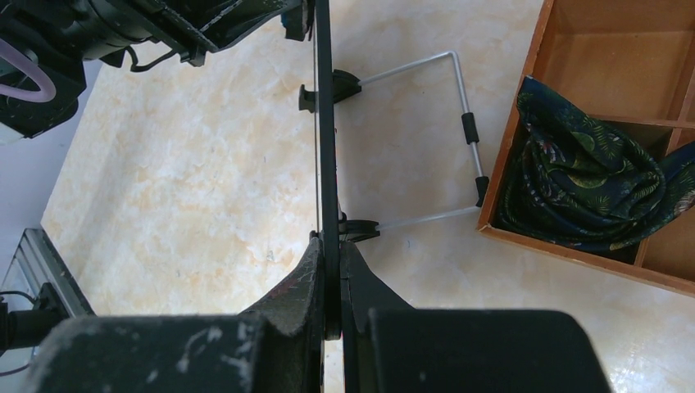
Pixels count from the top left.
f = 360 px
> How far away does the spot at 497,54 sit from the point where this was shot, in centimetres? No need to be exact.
30 cm
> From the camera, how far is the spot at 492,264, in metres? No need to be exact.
0.28 m
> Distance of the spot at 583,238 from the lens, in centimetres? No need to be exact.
21 cm
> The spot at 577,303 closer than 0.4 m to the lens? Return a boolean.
true
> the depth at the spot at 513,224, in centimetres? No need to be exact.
24 cm
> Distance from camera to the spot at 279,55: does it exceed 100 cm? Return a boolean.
false
